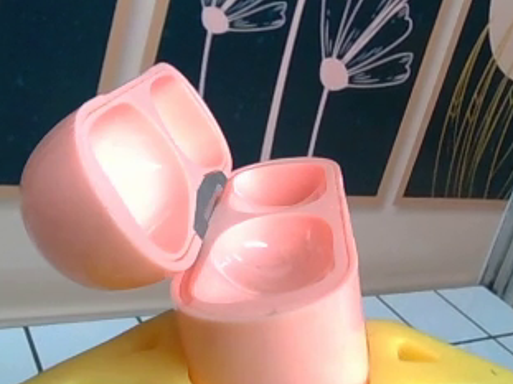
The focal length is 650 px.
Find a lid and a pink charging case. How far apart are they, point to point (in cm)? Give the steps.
Lid: at (94, 168), depth ≈ 6.7 cm
Pink charging case: at (216, 223), depth ≈ 8.6 cm
Offset in the image plane ≈ 1.4 cm
Depth offset = 8.6 - 6.7 = 1.9 cm
Straight-line distance = √(offset in the image plane² + depth offset²) = √(1.4² + 1.9²) = 2.4 cm
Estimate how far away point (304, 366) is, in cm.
6.6
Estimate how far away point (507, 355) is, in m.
0.720
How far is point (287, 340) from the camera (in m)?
0.065
